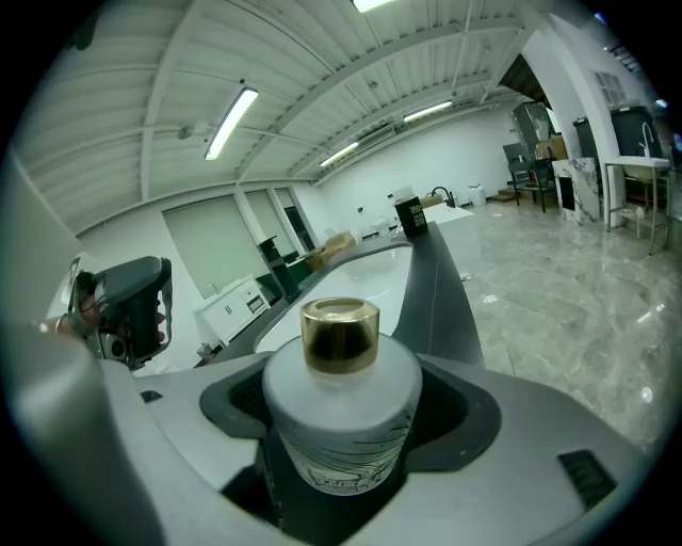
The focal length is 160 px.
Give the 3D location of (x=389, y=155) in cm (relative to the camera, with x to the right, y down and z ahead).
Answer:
(138.8, -374.1, 421.3)

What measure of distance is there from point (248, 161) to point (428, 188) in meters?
4.805

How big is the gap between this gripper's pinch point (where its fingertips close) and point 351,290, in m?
0.466

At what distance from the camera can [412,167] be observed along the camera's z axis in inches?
162.74

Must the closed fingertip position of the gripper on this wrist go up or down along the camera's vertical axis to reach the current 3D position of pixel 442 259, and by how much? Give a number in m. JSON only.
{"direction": "up", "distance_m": 0.084}

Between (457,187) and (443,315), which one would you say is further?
(457,187)

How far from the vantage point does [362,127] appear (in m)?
2.962

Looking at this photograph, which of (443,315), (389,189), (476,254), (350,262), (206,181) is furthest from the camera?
(389,189)

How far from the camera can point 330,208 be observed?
5.862 metres

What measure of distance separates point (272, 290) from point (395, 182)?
473.4 centimetres

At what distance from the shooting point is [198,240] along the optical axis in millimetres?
2448

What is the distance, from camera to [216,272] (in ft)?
8.884

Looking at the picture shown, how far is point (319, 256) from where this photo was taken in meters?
3.928

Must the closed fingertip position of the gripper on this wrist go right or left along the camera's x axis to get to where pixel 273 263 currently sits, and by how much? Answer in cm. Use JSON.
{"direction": "left", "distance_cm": 19.3}

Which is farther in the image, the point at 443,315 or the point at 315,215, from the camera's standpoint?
the point at 315,215

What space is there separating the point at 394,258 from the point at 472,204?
16.976 ft

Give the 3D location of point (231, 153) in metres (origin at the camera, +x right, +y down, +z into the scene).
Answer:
(-2.057, -2.249, 2.162)

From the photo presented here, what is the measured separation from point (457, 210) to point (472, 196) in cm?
340.5

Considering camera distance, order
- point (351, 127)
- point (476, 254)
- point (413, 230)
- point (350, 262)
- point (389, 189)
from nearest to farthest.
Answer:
point (413, 230), point (350, 262), point (476, 254), point (351, 127), point (389, 189)

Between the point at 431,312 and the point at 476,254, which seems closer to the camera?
the point at 431,312

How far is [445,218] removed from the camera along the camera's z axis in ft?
4.497

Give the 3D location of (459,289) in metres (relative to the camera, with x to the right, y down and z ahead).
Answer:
(0.151, 0.018, 0.186)

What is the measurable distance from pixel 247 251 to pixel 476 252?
13.364 ft

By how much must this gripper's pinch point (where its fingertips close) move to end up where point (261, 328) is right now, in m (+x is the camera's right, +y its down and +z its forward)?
(-0.194, 0.075, 0.250)

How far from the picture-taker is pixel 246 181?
330.0 cm

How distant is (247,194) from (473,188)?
19.569ft

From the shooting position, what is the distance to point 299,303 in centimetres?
43.8
